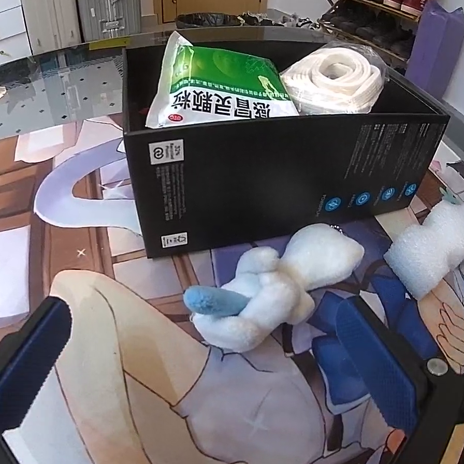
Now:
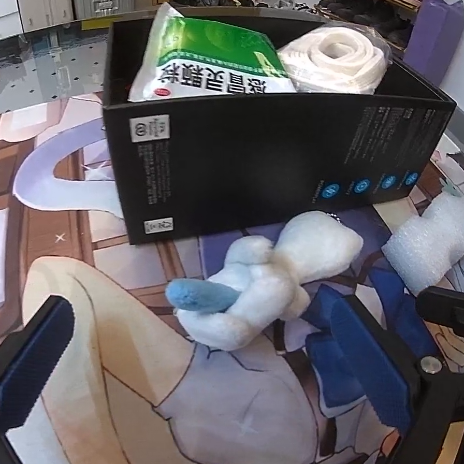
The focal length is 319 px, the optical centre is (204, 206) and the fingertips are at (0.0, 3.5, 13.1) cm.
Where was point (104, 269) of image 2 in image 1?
[124, 280]
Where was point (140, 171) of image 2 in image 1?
[157, 191]
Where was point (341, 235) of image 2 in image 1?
[342, 245]
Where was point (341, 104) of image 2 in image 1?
[339, 124]
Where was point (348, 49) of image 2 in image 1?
[347, 69]
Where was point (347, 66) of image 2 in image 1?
[346, 86]
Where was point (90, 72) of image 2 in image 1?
[99, 92]
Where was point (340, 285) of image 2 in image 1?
[344, 292]
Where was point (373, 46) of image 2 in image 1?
[370, 64]
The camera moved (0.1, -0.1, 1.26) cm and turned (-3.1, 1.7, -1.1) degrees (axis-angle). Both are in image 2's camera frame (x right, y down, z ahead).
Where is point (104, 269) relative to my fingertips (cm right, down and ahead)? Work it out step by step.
Match in image 1: (124, 280)
Lens distortion: small
Corrected for the turn = (124, 280) rotated by (3.1, -1.7, 1.1) degrees = (114, 261)
Shift in x = 114 - 104 = 10 px
Pixels from centre = 114 - 204 = -90 px
Depth = (focal length * move right - pixels from centre * move ahead) / shift = (319 * 0.1 - (-90) * 1.26) / 10 = (31.9 - (-113.4)) / 10 = 145.3 / 10 = 14.5 cm
Right of the camera ~ -4.8 cm
Down from the camera ~ 3.0 cm
Offset = (right, down, depth) - fingertips = (-4.8, 3.0, 14.5) - (0.0, 3.5, 13.1) = (-4.8, -0.5, 1.4) cm
Is that point where the fingertips would close? no
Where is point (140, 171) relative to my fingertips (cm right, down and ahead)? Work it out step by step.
Match in image 1: (157, 191)
Lens distortion: small
Corrected for the turn = (157, 191) rotated by (3.1, -1.7, 1.1) degrees = (148, 173)
Shift in x = 148 - 140 = 8 px, too small to triangulate
Estimated depth ~ 11.9 cm
Right of the camera = (x - centre x) * depth / focal length = (140 - 204) * 11.9 / 319 = -2.4 cm
Down from the camera = (y - centre y) * depth / focal length = (171 - 206) * 11.9 / 319 = -1.3 cm
Offset = (right, down, depth) - fingertips = (-2.4, -1.3, 11.9) - (0.0, 3.5, 13.1) = (-2.4, -4.8, -1.2) cm
Is that point where the fingertips would close? no
